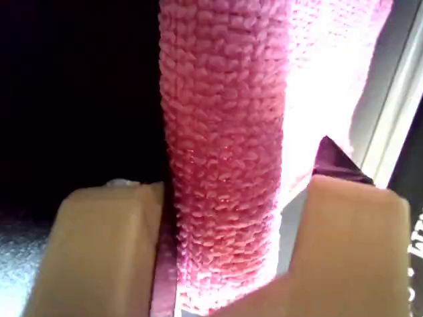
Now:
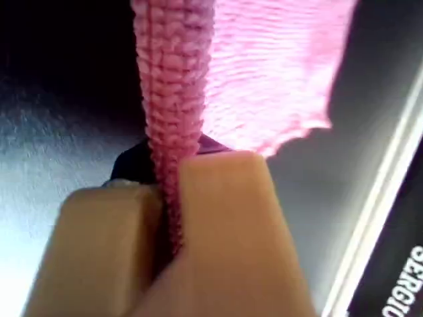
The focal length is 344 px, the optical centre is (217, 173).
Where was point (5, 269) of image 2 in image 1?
out of view
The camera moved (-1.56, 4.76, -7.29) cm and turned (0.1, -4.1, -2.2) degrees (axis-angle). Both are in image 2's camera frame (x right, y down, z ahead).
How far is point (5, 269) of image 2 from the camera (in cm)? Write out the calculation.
Same point in image 1: out of view, so can't triangulate
Depth by eye ≈ 16.9 cm
